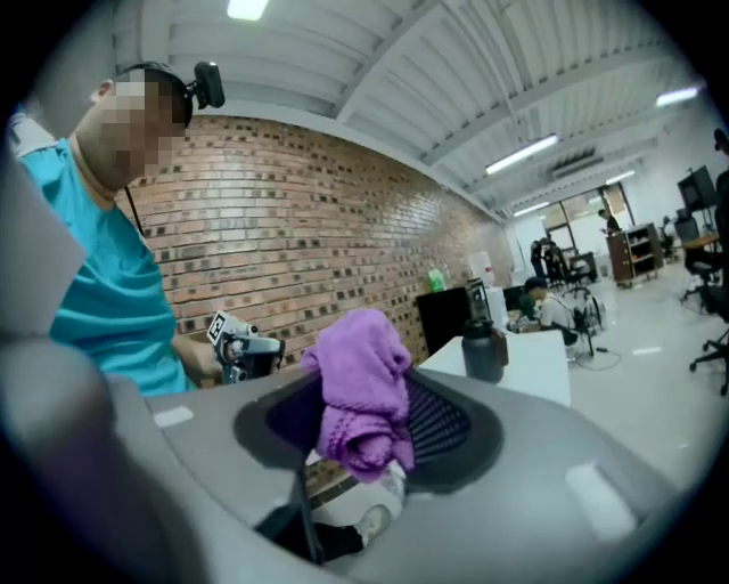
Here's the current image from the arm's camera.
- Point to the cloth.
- (362,388)
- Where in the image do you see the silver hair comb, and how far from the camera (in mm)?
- I don't see the silver hair comb anywhere in the frame.
